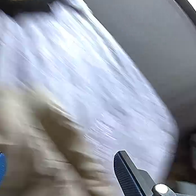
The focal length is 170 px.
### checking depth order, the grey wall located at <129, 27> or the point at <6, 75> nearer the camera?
I'd say the point at <6, 75>.

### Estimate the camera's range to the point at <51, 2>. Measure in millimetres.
523 millimetres.

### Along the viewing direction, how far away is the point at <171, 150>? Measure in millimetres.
Approximately 621 millimetres.

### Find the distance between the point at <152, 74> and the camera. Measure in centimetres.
The depth is 99.3 centimetres.

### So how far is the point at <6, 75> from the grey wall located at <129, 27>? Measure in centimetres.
Around 86.6 centimetres, point to point.

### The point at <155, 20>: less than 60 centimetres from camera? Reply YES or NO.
NO

